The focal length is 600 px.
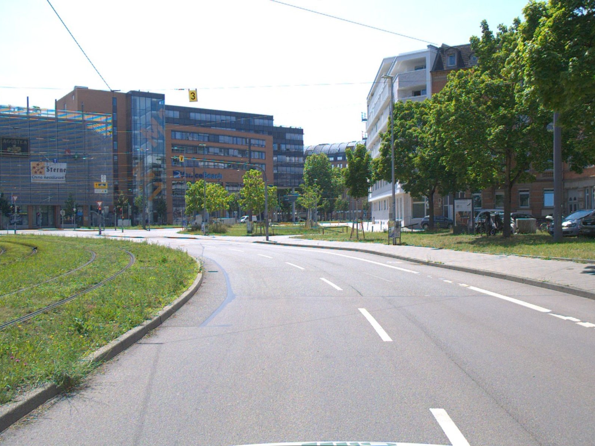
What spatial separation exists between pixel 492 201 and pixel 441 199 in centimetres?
539

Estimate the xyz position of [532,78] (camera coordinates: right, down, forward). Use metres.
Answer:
(5.41, -3.16, 13.63)

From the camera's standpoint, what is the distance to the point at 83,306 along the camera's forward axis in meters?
8.90

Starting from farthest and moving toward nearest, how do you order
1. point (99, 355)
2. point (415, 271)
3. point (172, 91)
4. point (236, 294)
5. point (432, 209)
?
point (432, 209), point (172, 91), point (415, 271), point (236, 294), point (99, 355)

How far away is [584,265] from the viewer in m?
17.0

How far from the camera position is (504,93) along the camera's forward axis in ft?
93.8

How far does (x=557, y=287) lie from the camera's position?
13.9 meters

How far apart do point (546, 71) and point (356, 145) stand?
26774mm

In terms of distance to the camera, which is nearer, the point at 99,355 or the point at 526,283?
the point at 99,355

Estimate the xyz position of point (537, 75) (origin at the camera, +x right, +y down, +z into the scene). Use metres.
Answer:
(5.42, -3.17, 13.33)

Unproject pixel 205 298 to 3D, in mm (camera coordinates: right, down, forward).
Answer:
(-1814, 1415, 11856)

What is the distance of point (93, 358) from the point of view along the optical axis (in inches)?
231

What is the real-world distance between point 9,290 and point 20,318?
5.12 metres

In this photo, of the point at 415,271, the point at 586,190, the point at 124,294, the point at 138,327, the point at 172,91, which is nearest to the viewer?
the point at 138,327

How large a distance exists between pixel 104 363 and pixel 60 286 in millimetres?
7156

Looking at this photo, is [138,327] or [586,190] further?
[586,190]

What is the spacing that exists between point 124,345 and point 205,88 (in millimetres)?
15532

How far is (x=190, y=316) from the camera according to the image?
963 cm

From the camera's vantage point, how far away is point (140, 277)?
13.8 meters

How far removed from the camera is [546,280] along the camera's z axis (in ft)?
47.7

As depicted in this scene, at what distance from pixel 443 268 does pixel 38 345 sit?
15.9 m

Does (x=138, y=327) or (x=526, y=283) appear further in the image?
(x=526, y=283)

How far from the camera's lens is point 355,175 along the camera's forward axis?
130ft
